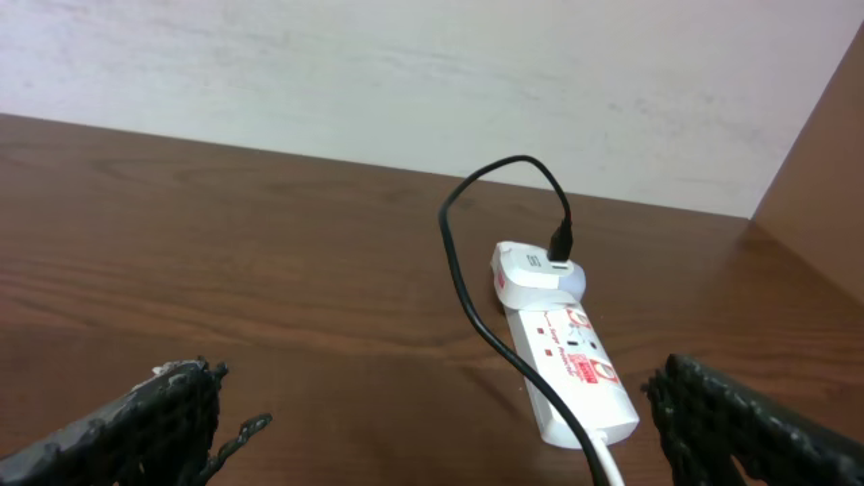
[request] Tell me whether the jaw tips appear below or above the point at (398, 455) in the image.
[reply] Above.
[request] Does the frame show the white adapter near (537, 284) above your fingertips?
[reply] Yes.
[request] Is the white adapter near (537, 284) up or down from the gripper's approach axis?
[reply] Down.
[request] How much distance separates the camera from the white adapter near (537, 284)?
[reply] Roughly 342 millimeters.
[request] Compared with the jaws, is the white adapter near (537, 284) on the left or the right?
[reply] Right.
